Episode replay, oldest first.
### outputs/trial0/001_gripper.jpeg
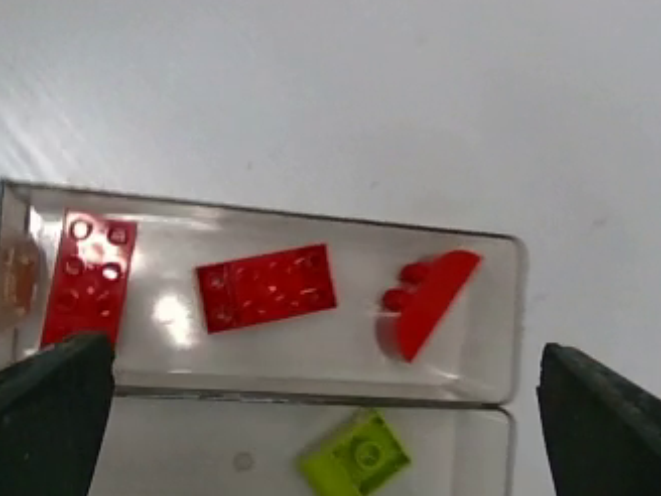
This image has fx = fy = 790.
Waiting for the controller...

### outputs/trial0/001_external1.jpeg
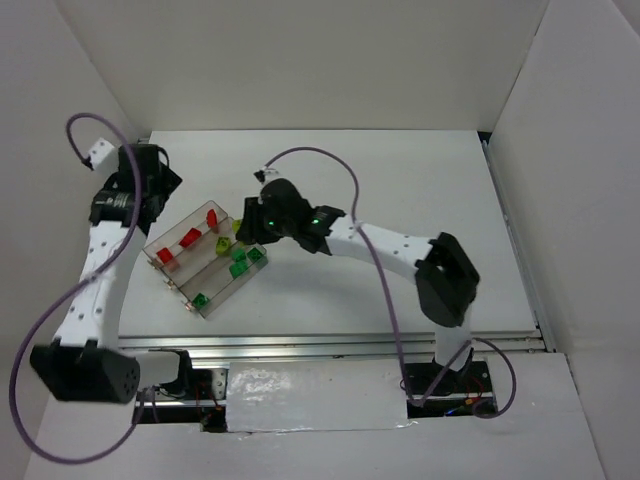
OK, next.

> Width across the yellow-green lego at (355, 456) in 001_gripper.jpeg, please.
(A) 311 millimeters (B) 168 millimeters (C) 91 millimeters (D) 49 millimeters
D
